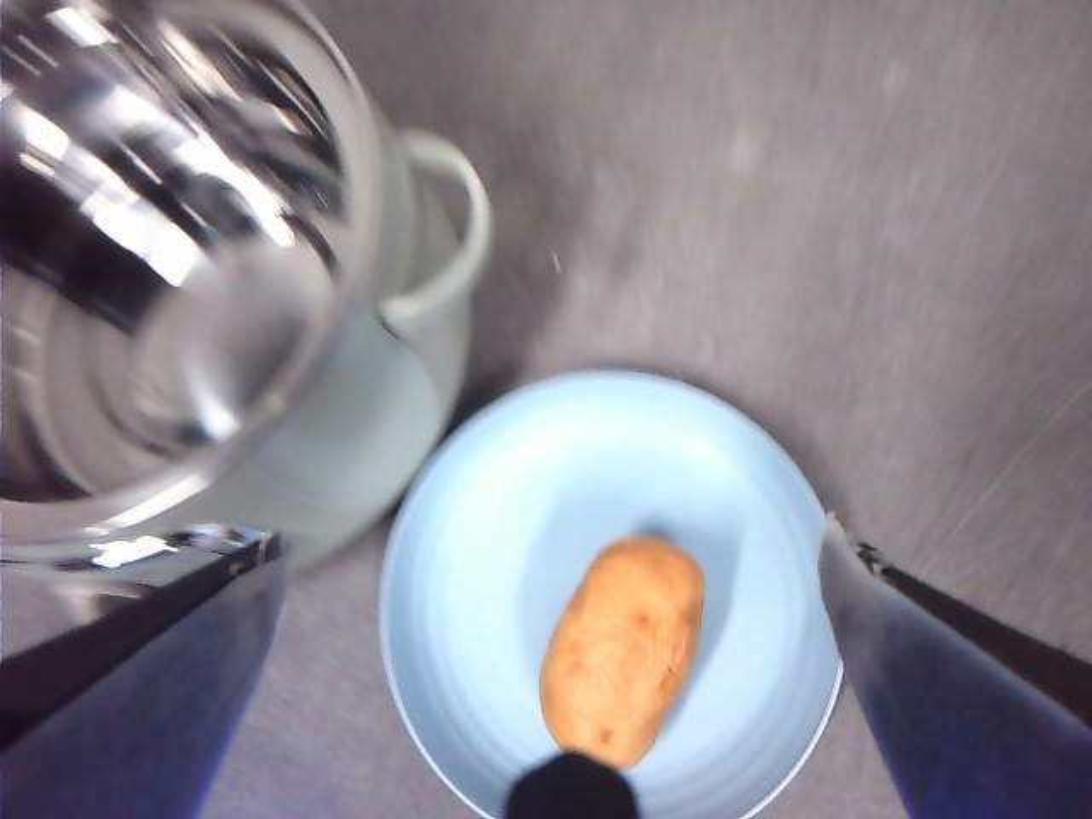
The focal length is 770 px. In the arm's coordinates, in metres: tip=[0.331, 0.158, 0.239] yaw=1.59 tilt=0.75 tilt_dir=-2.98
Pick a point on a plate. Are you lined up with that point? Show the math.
Plate: at (514, 514)
Spot straight below the gripper: (615, 636)
Offset right in the image ≈ -0.051 m
Offset up in the image ≈ 0.060 m
Image right, in the arm's axes = (cos(yaw), sin(yaw)) = (cos(1.59), sin(1.59)) = (-0.019, 1.000)
Image up, in the arm's axes = (-sin(yaw), cos(yaw)) = (-1.000, -0.019)
Move = offset right × image right + offset up × image up = -0.051 × (-0.019, 1.000) + 0.060 × (-1.000, -0.019) = (-0.059, -0.052) m
Goal = tip + move = (0.331, 0.158) + (-0.059, -0.052) = (0.272, 0.106) m
Length of the move = √((-0.059)² + (-0.052)²) = 0.079 m
Lined up (within 0.02 m)? 0.079 ≥ 0.02, so no
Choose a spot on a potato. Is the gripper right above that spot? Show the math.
Potato: at (623, 649)
Spot straight below the gripper: (615, 636)
Offset right in the image ≈ 0.003 m
Offset up in the image ≈ -0.004 m
Image right, in the arm's axes = (cos(yaw), sin(yaw)) = (cos(1.59), sin(1.59)) = (-0.019, 1.000)
Image up, in the arm's axes = (-sin(yaw), cos(yaw)) = (-1.000, -0.019)
Move = offset right × image right + offset up × image up = 0.003 × (-0.019, 1.000) + (-0.004) × (-1.000, -0.019) = (0.004, 0.003) m
Goal = tip + move = (0.331, 0.158) + (0.004, 0.003) = (0.335, 0.161) m
Length of the move = √(0.004² + 0.003²) = 0.005 m
Lined up (within 0.02 m)? 0.005 < 0.02, so yes
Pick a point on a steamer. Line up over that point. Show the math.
Steamer: at (384, 429)
Spot straight below the gripper: (615, 636)
Offset right in the image ≈ -0.092 m
Offset up in the image ≈ 0.081 m
Image right, in the arm's axes = (cos(yaw), sin(yaw)) = (cos(1.59), sin(1.59)) = (-0.019, 1.000)
Image up, in the arm's axes = (-sin(yaw), cos(yaw)) = (-1.000, -0.019)
Move = offset right × image right + offset up × image up = -0.092 × (-0.019, 1.000) + 0.081 × (-1.000, -0.019) = (-0.079, -0.094) m
Goal = tip + move = (0.331, 0.158) + (-0.079, -0.094) = (0.252, 0.064) m
Length of the move = √((-0.079)² + (-0.094)²) = 0.123 m
Lined up before the move (within 0.02 m)? 0.123 ≥ 0.02, so no
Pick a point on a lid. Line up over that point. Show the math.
Lid: at (156, 275)
Spot straight below the gripper: (615, 636)
Offset right in the image ≈ -0.234 m
Offset up in the image ≈ 0.181 m
Image right, in the arm's axes = (cos(yaw), sin(yaw)) = (cos(1.59), sin(1.59)) = (-0.019, 1.000)
Image up, in the arm's axes = (-sin(yaw), cos(yaw)) = (-1.000, -0.019)
Move = offset right × image right + offset up × image up = -0.234 × (-0.019, 1.000) + 0.181 × (-1.000, -0.019) = (-0.177, -0.237) m
Goal = tip + move = (0.331, 0.158) + (-0.177, -0.237) = (0.154, -0.079) m
Length of the move = √((-0.177)² + (-0.237)²) = 0.296 m
Lined up before the move (within 0.02 m)? 0.296 ≥ 0.02, so no
